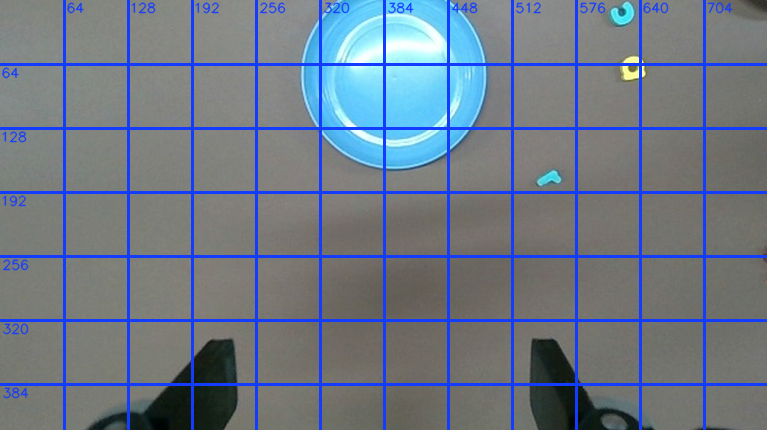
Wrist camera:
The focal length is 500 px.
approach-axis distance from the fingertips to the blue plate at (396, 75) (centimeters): 40
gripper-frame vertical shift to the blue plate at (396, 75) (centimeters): up 12
